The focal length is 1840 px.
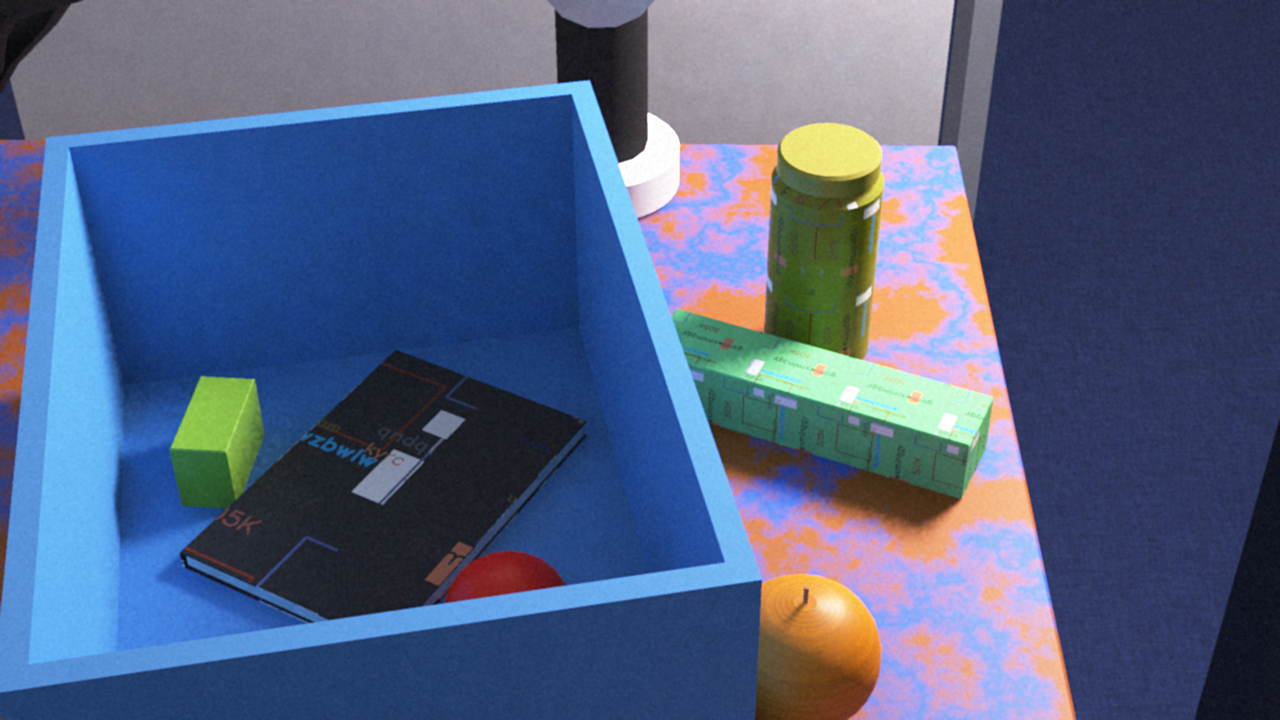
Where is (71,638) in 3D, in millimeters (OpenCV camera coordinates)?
(-250, 122, 811)

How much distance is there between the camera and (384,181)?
1048 millimetres

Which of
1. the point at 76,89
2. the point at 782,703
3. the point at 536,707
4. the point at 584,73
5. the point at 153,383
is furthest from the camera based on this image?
the point at 76,89

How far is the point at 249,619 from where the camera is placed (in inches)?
37.54

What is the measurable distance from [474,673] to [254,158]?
0.40 metres

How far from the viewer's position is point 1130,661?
212.8 cm

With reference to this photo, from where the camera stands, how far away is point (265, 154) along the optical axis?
3.354 feet

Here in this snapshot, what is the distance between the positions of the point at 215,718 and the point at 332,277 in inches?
15.74

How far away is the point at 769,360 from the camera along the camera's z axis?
105.6 cm

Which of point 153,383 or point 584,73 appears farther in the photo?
point 584,73

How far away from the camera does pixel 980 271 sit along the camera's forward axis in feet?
3.91

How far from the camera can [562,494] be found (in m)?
1.02

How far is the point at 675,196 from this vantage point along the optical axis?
1259mm

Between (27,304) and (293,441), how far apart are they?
232 millimetres

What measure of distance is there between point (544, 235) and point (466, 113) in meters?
0.10

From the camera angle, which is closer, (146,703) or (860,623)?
(146,703)

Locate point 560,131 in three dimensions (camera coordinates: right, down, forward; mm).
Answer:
(-45, -130, 1050)
